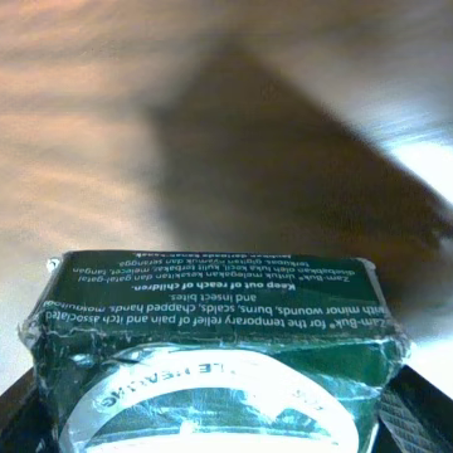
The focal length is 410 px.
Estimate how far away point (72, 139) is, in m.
0.112
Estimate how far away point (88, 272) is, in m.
0.071
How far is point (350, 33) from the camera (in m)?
0.060
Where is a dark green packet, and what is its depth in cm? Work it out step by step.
Pixel: (209, 351)
Opposite edges: (32, 351), (408, 351)
Apparent size = 408 - 32 = 376 px
Physical size ≈ 5.7 cm
Distance = focal length · physical size / apparent size = 410 · 5.7 / 376 = 6.2 cm
